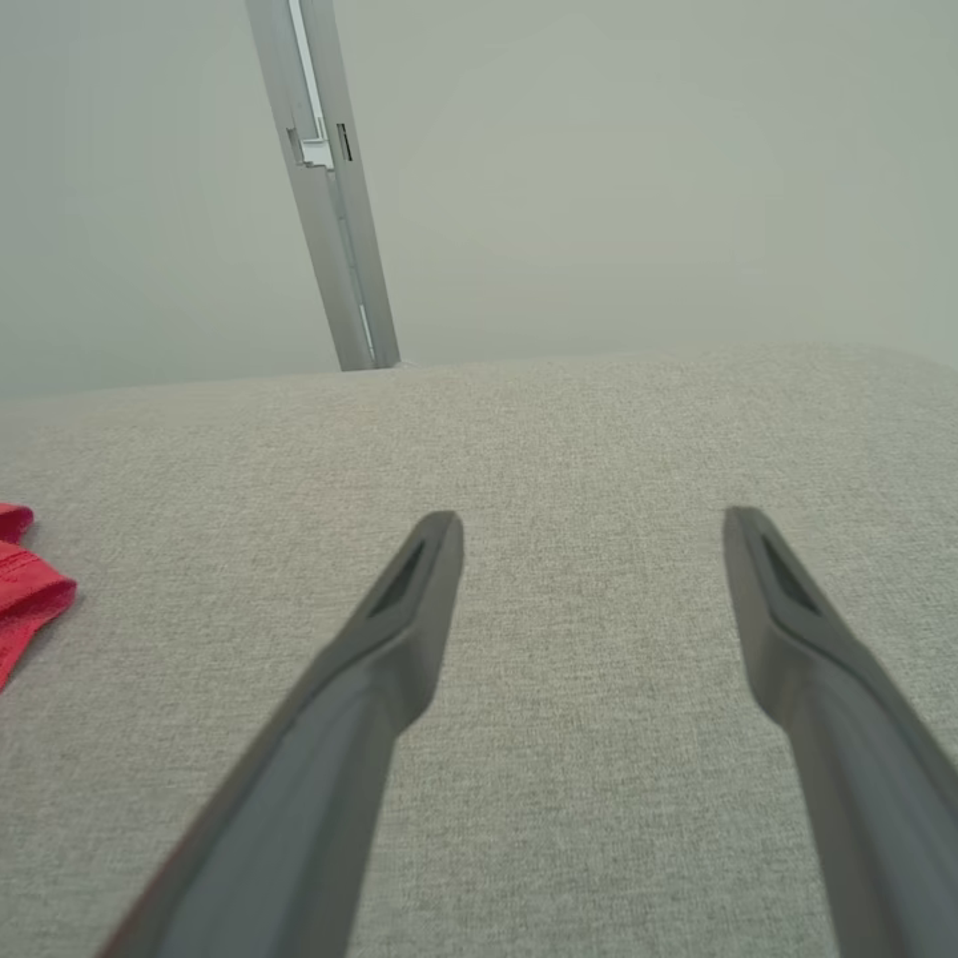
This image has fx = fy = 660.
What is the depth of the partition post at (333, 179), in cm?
68.7
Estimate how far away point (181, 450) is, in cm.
36.5
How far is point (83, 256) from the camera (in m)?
0.70
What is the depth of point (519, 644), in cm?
24.0
